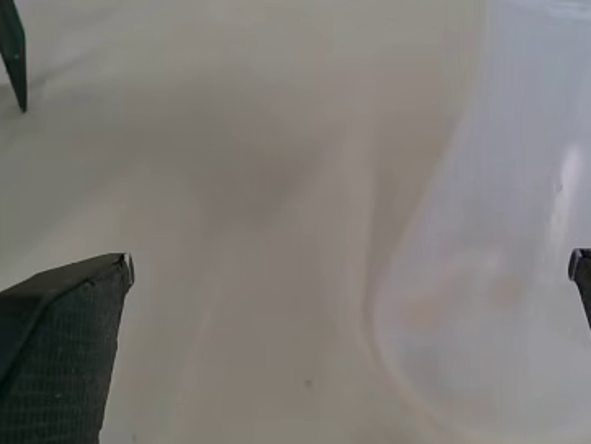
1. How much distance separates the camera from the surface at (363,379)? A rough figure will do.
0.20 m from the camera.
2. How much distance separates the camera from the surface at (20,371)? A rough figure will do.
0.07 m from the camera.
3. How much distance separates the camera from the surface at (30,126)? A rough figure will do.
0.34 m from the camera.
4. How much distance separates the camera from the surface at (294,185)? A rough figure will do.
0.28 m from the camera.
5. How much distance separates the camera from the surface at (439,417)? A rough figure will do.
0.19 m from the camera.
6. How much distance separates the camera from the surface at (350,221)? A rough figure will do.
0.26 m from the camera.
